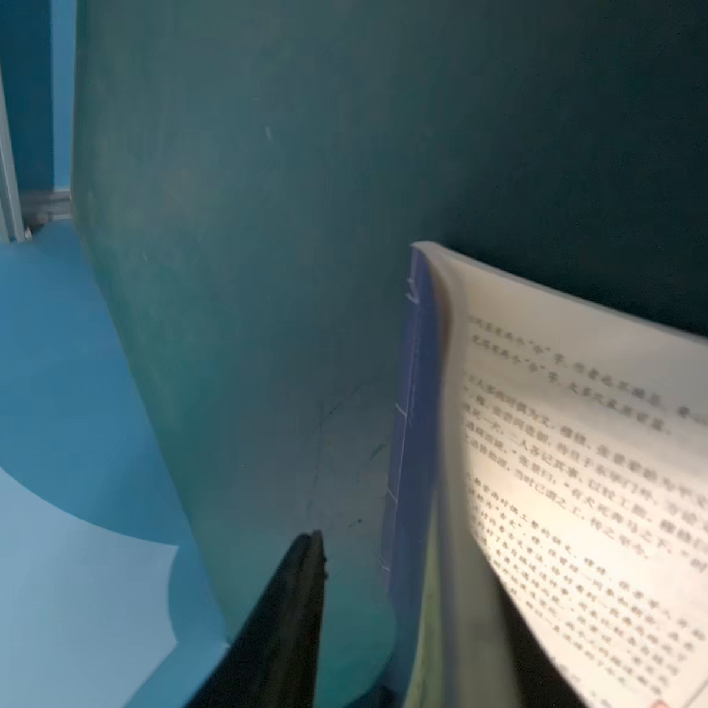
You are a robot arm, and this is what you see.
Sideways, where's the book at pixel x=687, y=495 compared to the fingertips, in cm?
From here, 8.4 centimetres right.
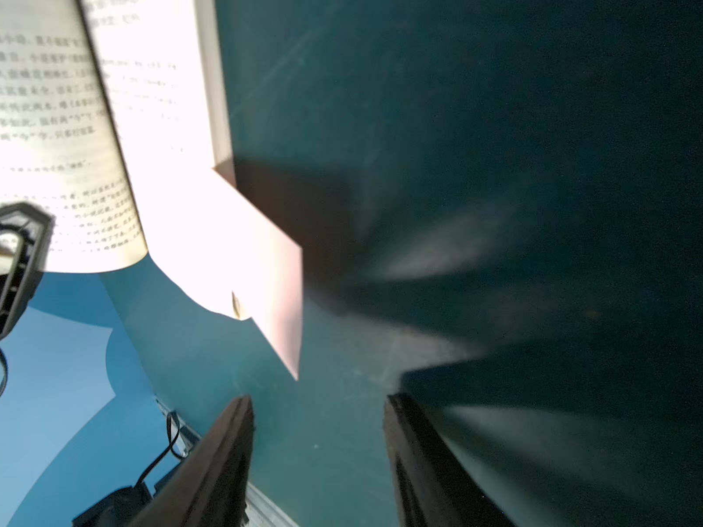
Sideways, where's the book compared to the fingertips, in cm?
From here, 11.2 centimetres left.
